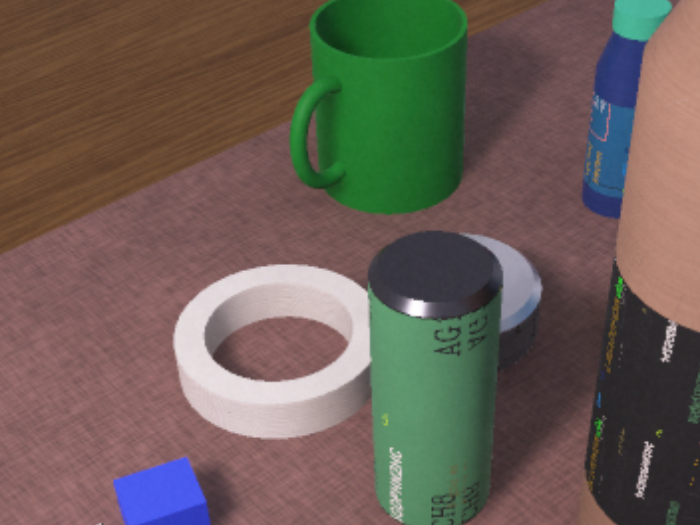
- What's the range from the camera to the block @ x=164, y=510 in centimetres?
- The block @ x=164, y=510 has a depth from the camera of 51.2 cm.
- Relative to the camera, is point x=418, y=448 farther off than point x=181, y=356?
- No.
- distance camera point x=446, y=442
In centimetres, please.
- From where the picture was taken, point x=446, y=442 is about 48.8 cm away.
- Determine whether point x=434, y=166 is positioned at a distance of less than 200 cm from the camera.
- Yes.
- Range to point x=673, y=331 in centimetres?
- The depth of point x=673, y=331 is 40.4 cm.
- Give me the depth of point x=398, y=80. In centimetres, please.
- The photo places point x=398, y=80 at a depth of 66.3 cm.
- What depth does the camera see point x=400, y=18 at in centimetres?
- Along the camera's viewing axis, point x=400, y=18 is 73.6 cm out.
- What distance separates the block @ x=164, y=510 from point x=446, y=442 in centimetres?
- Measured point to point, the block @ x=164, y=510 and point x=446, y=442 are 12.8 cm apart.
